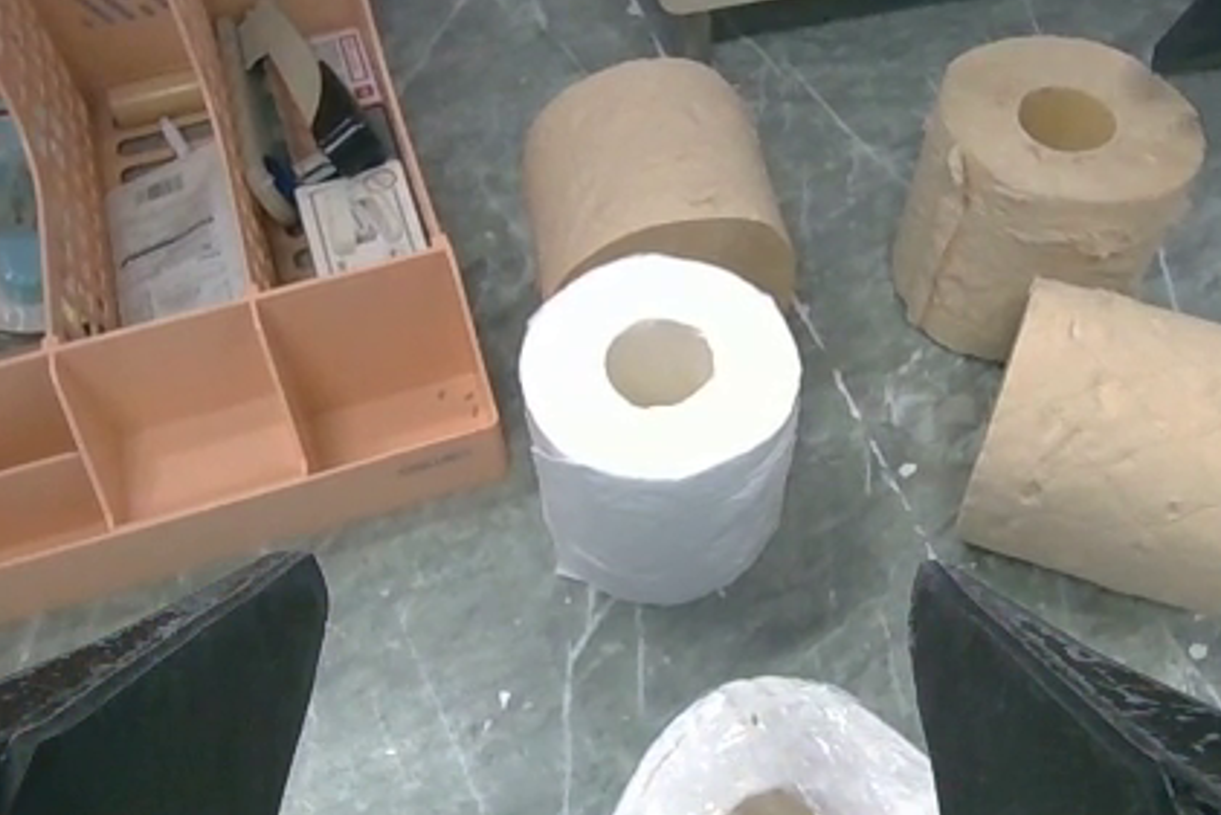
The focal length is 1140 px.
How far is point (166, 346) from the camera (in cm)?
46.5
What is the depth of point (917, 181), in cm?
51.9
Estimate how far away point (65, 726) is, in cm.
9.1
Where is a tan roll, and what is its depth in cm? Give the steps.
Pixel: (1062, 152)
Opposite edges: (993, 357), (1097, 46)
Size in pixels = sqrt((1097 - 993)^2 + (357 - 46)^2) = 328 px
True size: about 14.6 cm
Distance from the camera = focal length * true size / size in pixels = 1140 * 14.6 / 328 = 50.7 cm
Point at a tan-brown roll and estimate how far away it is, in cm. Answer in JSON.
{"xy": [645, 158], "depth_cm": 48.2}
